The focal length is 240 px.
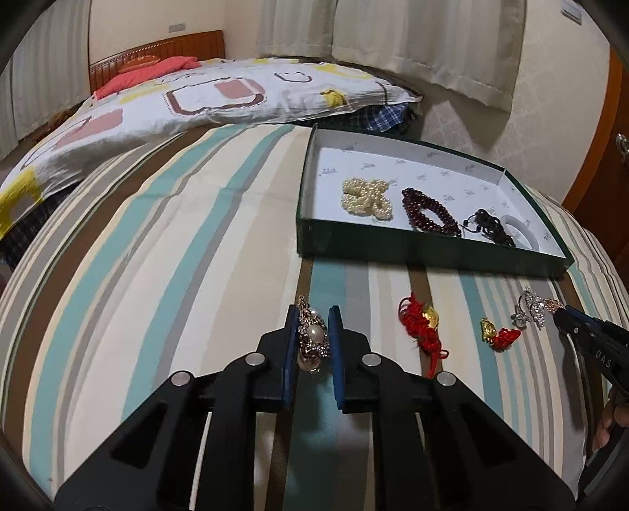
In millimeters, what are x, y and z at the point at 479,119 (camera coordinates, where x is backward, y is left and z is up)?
(-657, -630, 513)

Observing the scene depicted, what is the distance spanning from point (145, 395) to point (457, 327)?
0.21 m

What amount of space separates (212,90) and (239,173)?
0.45 meters

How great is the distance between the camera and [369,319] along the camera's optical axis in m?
0.15

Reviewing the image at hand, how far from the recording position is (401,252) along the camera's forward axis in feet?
0.56

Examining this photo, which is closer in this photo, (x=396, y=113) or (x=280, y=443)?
(x=280, y=443)

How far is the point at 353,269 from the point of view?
6.94 inches

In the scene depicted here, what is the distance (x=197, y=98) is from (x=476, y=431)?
68.0cm

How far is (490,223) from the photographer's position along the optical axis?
220 mm

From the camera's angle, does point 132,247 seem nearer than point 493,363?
No

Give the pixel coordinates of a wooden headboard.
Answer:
[157,53]

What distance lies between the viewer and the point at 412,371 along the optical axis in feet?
0.41

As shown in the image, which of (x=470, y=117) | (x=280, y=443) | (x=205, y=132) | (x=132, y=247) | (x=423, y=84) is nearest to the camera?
(x=280, y=443)

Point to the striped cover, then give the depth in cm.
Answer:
[157,244], 17.5 cm

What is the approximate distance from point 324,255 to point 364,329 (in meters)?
0.06

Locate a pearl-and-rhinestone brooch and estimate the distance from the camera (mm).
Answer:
(312,340), 109 mm

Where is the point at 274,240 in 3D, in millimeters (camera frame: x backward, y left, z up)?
(-190, 32, 11)

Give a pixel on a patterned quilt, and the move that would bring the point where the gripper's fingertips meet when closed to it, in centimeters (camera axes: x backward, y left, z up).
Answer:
(164,102), offset (-29.0, 36.5, 40.3)

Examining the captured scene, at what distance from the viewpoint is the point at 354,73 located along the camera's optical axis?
0.78 meters

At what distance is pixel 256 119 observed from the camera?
503 mm

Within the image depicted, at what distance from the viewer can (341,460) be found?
0.09m
